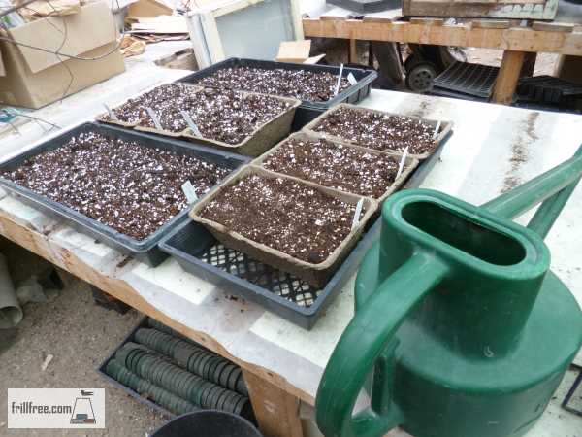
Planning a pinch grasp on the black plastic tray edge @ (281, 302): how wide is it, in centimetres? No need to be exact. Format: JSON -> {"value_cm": 25}
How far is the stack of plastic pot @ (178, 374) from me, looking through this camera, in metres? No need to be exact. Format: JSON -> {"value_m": 1.19}
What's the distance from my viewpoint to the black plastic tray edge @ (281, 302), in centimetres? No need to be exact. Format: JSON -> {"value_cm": 77}
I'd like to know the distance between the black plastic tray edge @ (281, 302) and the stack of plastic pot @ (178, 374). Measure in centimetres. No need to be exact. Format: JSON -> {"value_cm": 54}
